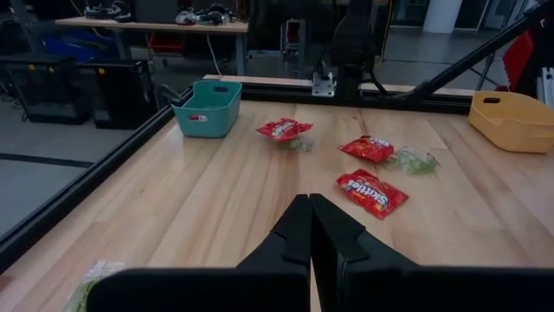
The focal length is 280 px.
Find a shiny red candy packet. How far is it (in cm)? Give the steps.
Location: (370, 191)
Opposite edges: (343, 174), (395, 208)
Span in the image = sqrt((395 - 343)^2 + (208 - 174)^2) = 62 px
Real span ≈ 8.2 cm
Distance = focal length * real span / span in the image = 280 * 8.2 / 62 = 37.0 cm
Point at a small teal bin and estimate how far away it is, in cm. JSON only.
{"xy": [206, 115], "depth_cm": 47.1}
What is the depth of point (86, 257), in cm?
28.6
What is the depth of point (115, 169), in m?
0.41
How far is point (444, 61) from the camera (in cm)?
395.0
